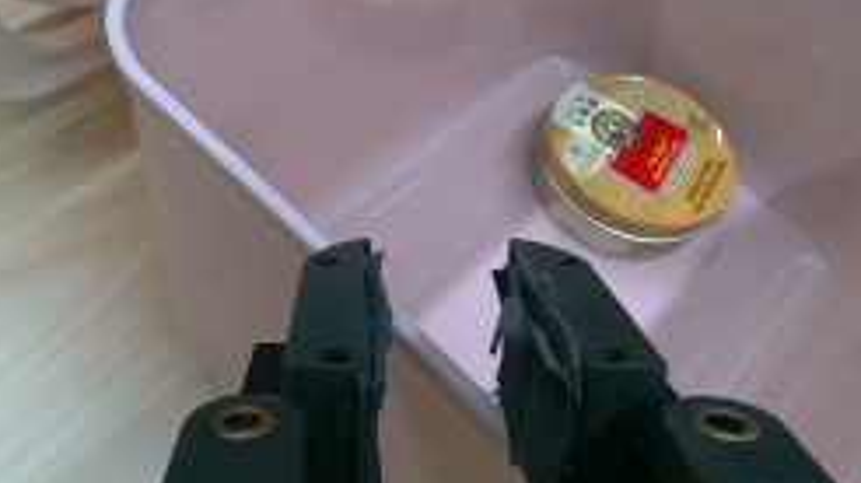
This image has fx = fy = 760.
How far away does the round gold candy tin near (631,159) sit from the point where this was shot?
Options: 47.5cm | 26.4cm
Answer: 26.4cm
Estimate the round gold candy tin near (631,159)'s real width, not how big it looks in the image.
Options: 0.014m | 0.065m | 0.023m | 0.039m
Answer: 0.065m
